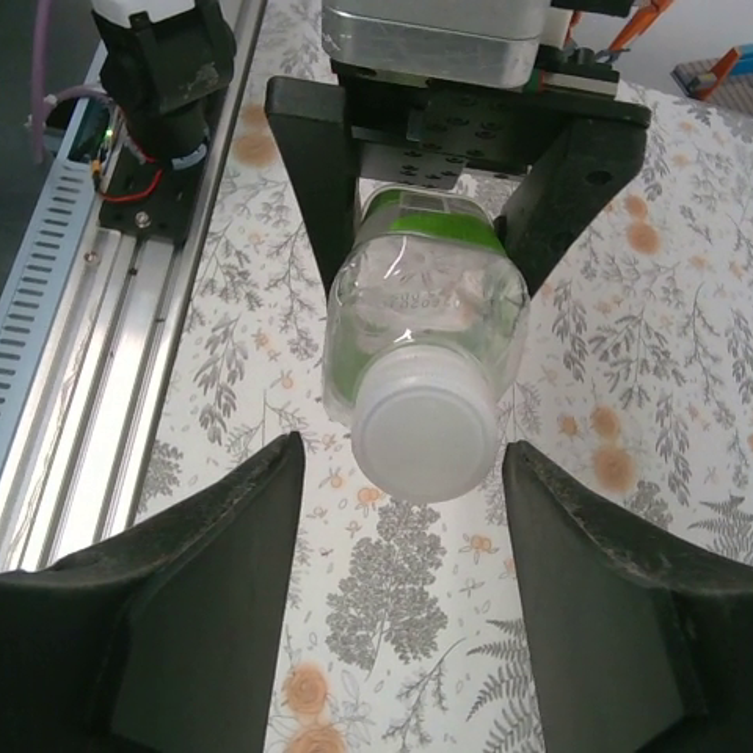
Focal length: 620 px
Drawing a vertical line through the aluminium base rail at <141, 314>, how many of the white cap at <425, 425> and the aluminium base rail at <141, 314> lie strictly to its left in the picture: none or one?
none
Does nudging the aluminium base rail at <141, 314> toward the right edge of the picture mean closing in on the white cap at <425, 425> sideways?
yes
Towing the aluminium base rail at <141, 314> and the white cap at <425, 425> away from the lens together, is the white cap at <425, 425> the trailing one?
yes
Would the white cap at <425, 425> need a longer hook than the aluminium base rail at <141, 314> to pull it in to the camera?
no
